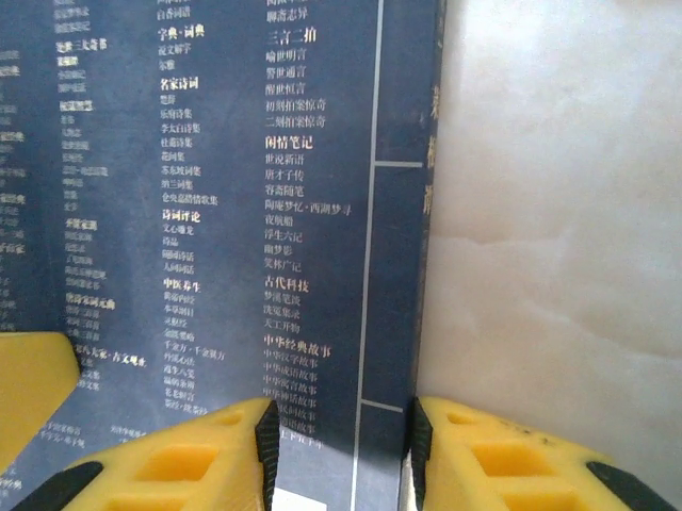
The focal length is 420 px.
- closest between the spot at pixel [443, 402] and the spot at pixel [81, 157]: The spot at pixel [443, 402]
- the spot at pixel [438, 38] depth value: 7.7 centimeters
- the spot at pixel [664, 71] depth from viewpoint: 6.6 centimeters
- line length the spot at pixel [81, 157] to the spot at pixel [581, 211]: 11.7 centimeters
